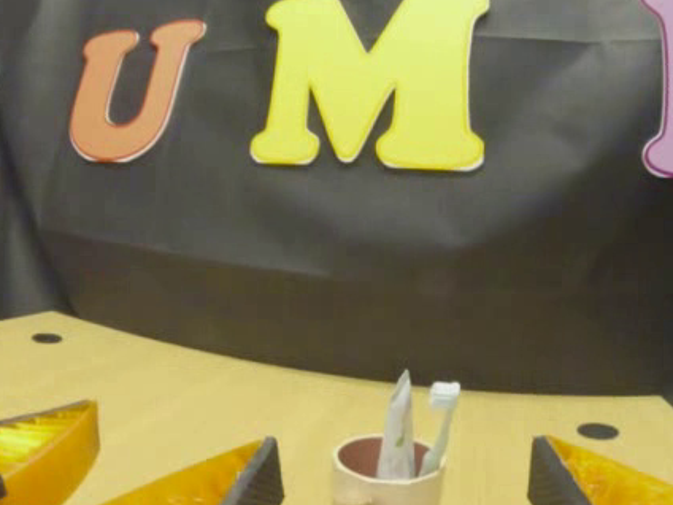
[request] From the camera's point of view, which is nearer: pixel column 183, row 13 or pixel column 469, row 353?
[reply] pixel column 469, row 353
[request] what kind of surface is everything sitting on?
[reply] a light wood-look tabletop
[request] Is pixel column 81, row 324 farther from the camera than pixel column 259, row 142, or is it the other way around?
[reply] pixel column 81, row 324
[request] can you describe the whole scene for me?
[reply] a cup holding a toothbrush and what looks like a toothpaste tube sits on a light wood-look table, between the dark and orange gripper fingers. behind it hangs a black backdrop with big colorful letters, including an orange u and a yellow m. part of a purple letter is cut off at the right edge.
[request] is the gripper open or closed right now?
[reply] it's open
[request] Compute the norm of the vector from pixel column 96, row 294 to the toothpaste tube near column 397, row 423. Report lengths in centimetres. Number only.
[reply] 82.2
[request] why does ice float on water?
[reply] water expands as it freezes, so ice is less dense than liquid water.
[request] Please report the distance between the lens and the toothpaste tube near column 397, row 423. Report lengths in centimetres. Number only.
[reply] 30.9
